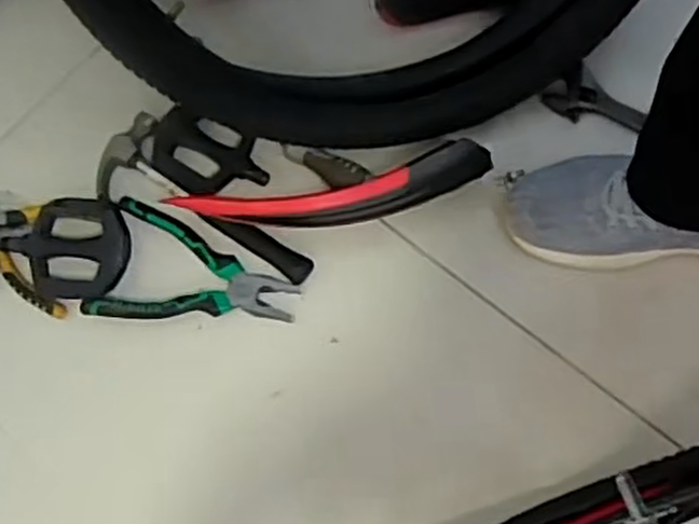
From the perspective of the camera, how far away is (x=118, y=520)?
71.0 centimetres

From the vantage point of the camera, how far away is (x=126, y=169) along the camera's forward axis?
794 millimetres

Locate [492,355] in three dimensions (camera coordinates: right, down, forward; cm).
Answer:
(12.9, 8.4, 73.9)

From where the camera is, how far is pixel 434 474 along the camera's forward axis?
71.3 centimetres

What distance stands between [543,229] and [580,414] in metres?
0.167

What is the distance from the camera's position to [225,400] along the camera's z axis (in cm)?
73.4

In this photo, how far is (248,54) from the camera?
0.821 m

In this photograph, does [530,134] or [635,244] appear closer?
[635,244]

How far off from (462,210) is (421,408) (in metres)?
0.181

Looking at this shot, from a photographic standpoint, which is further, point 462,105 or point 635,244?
point 462,105

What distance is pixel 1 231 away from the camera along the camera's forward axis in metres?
0.784

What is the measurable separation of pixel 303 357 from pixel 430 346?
115 millimetres

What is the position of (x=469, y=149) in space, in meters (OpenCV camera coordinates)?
(0.103, -0.096, 0.697)

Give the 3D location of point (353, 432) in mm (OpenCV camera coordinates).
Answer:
(4, 151, 728)

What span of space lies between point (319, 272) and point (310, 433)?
145 millimetres

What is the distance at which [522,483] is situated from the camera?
2.290ft

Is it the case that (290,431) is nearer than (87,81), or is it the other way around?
(290,431)

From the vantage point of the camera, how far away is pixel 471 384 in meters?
0.735

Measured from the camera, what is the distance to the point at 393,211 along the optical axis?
0.734 metres

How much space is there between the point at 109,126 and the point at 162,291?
0.184 meters

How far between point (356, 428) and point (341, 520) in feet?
0.258
